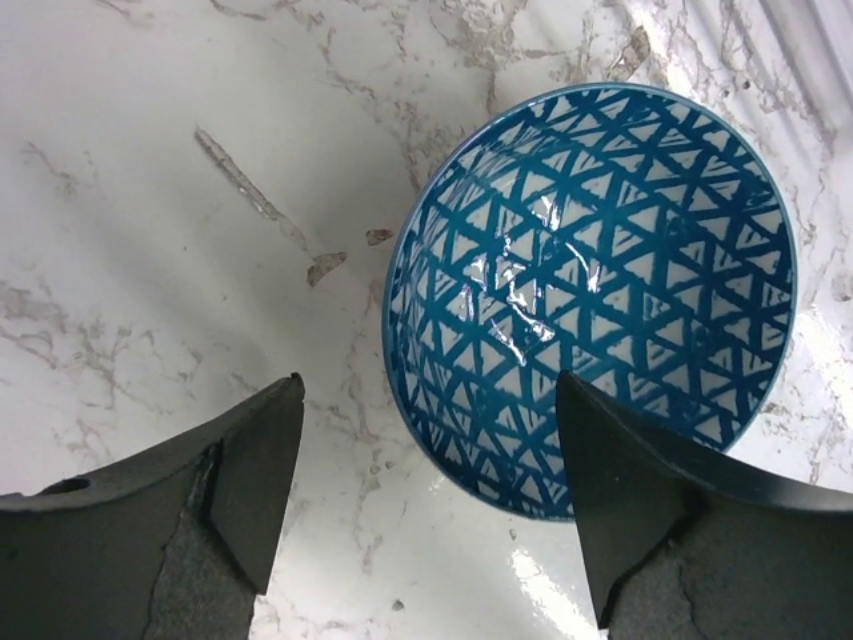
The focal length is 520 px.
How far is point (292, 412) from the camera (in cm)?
13.8
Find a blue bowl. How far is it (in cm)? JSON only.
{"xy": [603, 234], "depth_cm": 17.7}
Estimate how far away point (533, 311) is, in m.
0.184
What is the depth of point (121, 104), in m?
0.156
